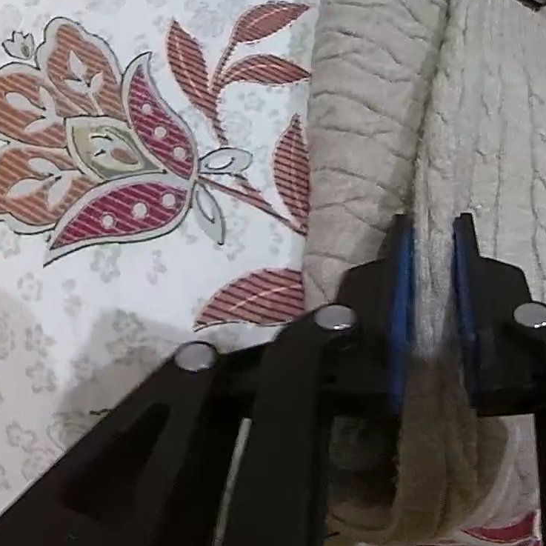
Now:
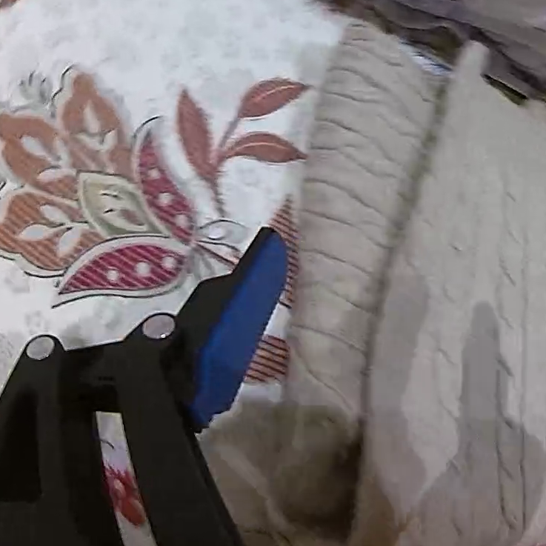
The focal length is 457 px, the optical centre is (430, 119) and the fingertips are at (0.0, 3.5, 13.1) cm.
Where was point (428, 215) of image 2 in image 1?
[448, 119]
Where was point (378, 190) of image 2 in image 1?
[391, 96]
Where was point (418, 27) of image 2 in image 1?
out of view
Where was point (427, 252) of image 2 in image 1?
[451, 159]
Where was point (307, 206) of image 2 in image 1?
[316, 121]
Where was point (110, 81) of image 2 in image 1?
[95, 26]
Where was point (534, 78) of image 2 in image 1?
out of view
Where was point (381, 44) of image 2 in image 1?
out of view
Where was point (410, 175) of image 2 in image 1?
[425, 79]
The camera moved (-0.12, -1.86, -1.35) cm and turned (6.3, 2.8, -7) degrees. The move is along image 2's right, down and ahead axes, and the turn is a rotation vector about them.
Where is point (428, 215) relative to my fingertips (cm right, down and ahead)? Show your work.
Same point in image 1: (448, 119)
Lens distortion: small
Corrected for the turn = (448, 119) rotated by (-6.3, -2.8, 7) degrees = (423, 170)
Shift in y = 170 - 215 = -45 px
Pixels from centre = 170 - 119 = 51 px
Depth = (focal length × move down - pixels from centre × move ahead) / shift = (457 × (-1.86) - 51 × (-1.35)) / (-45) = (-850.02 - (-68.85)) / (-45) = -781.17 / (-45) = 17.4 cm
Right of the camera = (x - centre x) × depth / focal length = (428 - 430) × 17.4 / 457 = -0.1 cm
Down from the camera = (y - centre y) × depth / focal length = (215 - 119) × 17.4 / 457 = 3.7 cm
Offset = (right, down, depth) - fingertips = (-0.1, 3.7, 17.4) - (0.0, 3.5, 13.1) = (-0.1, 0.2, 4.3) cm
Is that point where the fingertips would close? no
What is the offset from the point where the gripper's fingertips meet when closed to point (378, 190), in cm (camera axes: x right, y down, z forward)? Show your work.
Same point in image 1: (391, 96)
Lens distortion: small
Corrected for the turn = (391, 96) rotated by (-6.3, -2.8, 7) degrees = (368, 140)
Shift in y = 140 - 190 = -50 px
Pixels from centre = 140 - 119 = 21 px
Depth = (focal length × move down - pixels from centre × move ahead) / shift = (457 × (-1.86) - 21 × (-1.35)) / (-50) = (-850.02 - (-28.35)) / (-50) = -821.67 / (-50) = 16.4 cm
Right of the camera = (x - centre x) × depth / focal length = (378 - 430) × 16.4 / 457 = -1.9 cm
Down from the camera = (y - centre y) × depth / focal length = (190 - 119) × 16.4 / 457 = 2.5 cm
Offset = (right, down, depth) - fingertips = (-1.9, 2.5, 16.4) - (0.0, 3.5, 13.1) = (-1.9, -1.0, 3.3) cm
Is that point where the fingertips would close? no
